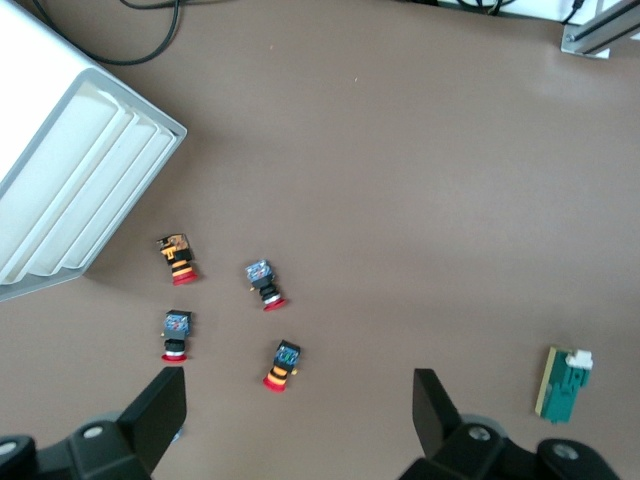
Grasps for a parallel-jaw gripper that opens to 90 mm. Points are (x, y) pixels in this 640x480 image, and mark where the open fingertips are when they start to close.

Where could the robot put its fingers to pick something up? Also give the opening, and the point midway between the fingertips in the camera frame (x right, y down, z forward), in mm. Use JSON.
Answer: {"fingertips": [[250, 290], [281, 277]], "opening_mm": 53, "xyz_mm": [-91, 64, 622]}

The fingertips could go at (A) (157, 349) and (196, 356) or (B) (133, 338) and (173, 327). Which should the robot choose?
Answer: A

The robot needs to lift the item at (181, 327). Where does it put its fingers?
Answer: [[158, 331], [195, 336]]

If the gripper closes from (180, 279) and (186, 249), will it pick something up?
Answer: No

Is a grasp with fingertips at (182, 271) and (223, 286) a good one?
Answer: No

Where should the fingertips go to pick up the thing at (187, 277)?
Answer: [[165, 263], [196, 252]]

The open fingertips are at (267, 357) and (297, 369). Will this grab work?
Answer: Yes

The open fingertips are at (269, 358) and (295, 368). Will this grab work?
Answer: Yes

